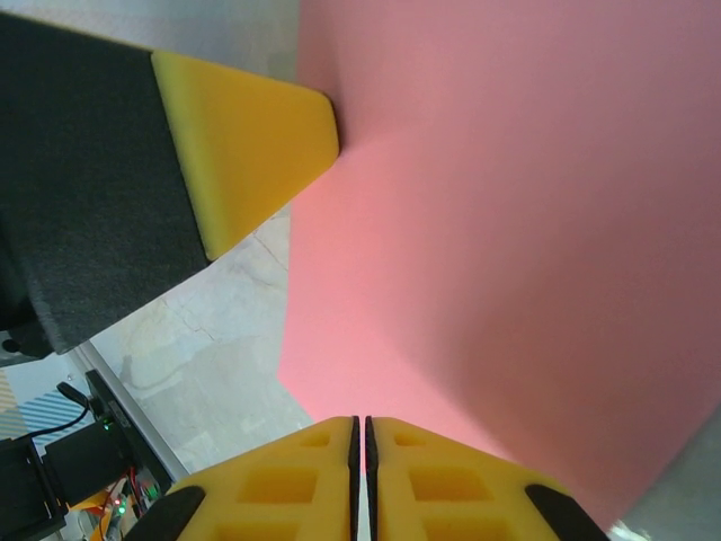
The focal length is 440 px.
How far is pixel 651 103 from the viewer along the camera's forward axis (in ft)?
0.191

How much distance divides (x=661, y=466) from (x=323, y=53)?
102mm

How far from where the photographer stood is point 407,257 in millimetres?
99

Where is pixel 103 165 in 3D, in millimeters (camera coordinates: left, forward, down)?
(40, 70, -17)

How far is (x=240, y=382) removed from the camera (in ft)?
0.633

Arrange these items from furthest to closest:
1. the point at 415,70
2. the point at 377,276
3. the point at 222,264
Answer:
the point at 222,264 > the point at 377,276 > the point at 415,70

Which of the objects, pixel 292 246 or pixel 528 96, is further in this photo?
pixel 292 246

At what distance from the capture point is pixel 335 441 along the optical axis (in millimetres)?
77

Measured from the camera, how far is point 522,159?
0.241 ft

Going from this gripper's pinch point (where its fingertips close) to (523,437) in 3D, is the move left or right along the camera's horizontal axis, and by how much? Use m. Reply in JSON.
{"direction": "right", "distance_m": 0.033}

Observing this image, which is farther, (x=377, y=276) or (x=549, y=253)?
(x=377, y=276)

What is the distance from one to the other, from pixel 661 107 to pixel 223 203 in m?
0.068

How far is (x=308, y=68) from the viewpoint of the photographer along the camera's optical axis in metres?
0.103

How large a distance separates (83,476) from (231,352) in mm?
319

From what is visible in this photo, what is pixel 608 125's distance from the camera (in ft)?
0.206

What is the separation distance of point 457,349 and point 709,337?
0.147ft

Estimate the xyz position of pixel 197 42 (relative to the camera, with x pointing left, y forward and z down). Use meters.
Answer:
(0.048, 0.134, -0.070)

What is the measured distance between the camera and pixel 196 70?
71 millimetres

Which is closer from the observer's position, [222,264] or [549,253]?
[549,253]

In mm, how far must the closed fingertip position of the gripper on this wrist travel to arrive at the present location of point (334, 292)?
43

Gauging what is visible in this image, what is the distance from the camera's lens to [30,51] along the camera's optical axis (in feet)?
0.203

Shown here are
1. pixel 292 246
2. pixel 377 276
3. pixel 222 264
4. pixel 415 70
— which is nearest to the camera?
pixel 415 70

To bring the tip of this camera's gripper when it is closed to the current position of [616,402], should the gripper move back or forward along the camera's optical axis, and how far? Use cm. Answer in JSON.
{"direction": "back", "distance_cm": 1.9}

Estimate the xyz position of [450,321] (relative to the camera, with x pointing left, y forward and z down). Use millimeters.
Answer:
(-21, 96, 11)

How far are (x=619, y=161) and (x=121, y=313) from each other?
0.086 meters

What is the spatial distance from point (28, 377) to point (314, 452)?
75.8cm

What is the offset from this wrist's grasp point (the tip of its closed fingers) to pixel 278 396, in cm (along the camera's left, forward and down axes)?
(3.1, 7.6, 1.2)
